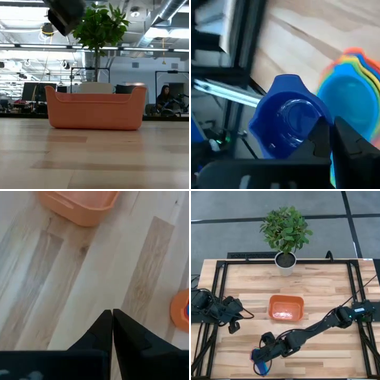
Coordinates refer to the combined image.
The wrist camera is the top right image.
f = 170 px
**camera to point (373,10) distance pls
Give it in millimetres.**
179

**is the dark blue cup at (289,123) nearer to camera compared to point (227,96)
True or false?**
True

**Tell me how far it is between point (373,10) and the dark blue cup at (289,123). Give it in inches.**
6.3

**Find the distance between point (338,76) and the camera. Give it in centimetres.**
14.9

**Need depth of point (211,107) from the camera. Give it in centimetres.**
312.1

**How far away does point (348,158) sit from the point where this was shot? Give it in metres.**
0.058

